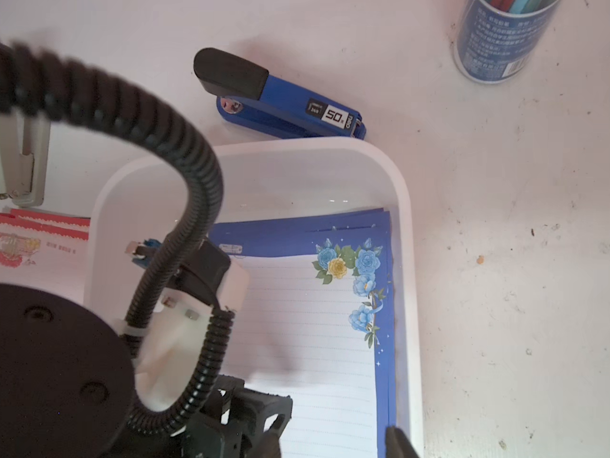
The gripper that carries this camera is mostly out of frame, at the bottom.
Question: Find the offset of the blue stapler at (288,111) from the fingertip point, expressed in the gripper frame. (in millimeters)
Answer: 42 mm to the left, 76 mm up and 236 mm forward

